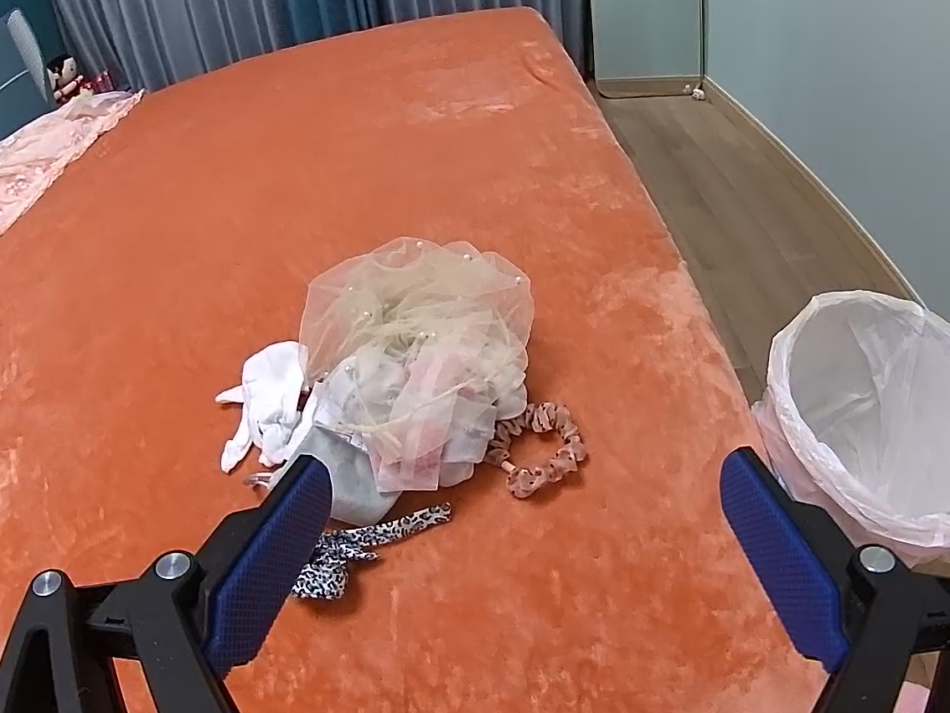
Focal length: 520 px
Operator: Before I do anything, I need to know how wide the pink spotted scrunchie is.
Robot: Something like 6.1 cm.
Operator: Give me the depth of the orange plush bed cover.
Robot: I'd say 24.9 cm.
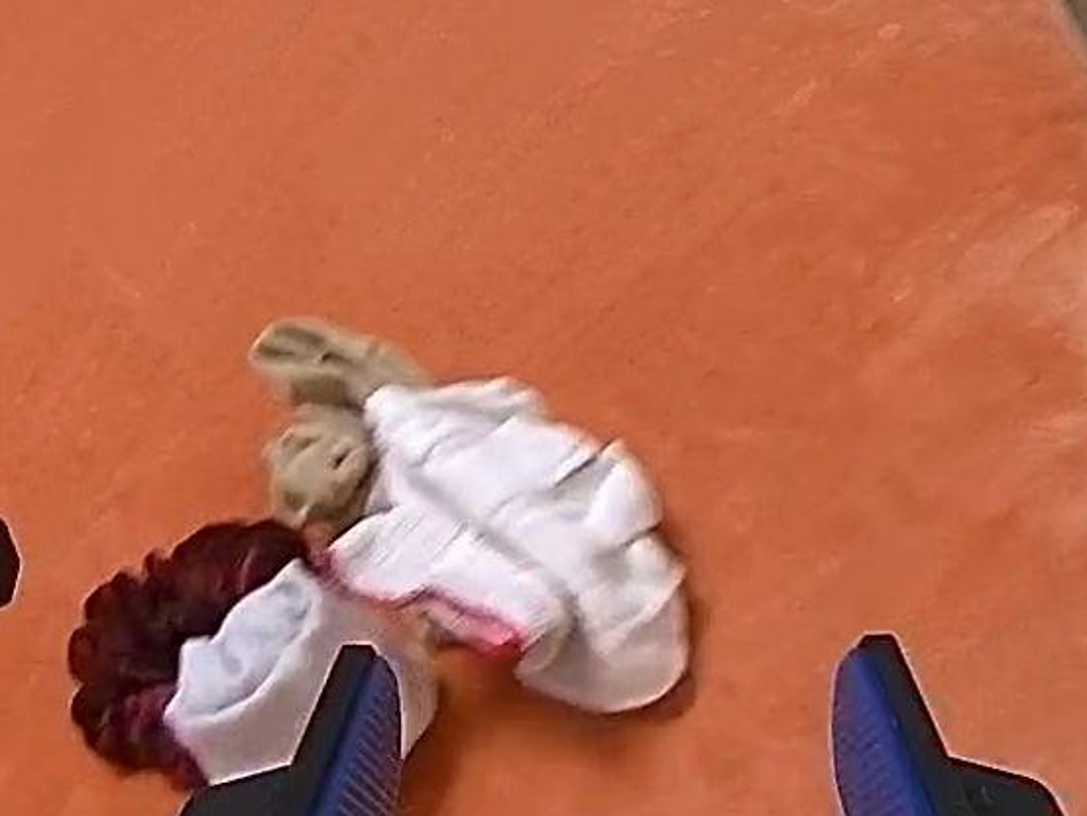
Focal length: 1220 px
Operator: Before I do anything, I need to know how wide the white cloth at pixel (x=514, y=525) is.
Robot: Something like 9.2 cm.
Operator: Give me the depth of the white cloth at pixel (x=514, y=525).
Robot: I'd say 29.7 cm.
